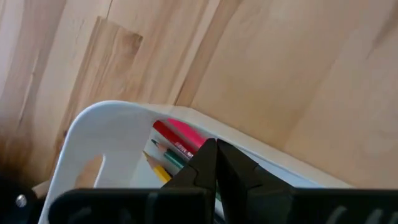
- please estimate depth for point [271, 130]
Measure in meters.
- 0.152 meters
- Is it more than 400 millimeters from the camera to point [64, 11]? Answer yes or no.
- no
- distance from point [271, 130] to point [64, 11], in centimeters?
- 19.6 centimeters
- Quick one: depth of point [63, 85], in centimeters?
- 17.8 centimeters
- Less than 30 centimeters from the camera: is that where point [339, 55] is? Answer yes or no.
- yes
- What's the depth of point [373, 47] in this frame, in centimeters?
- 13.4 centimeters
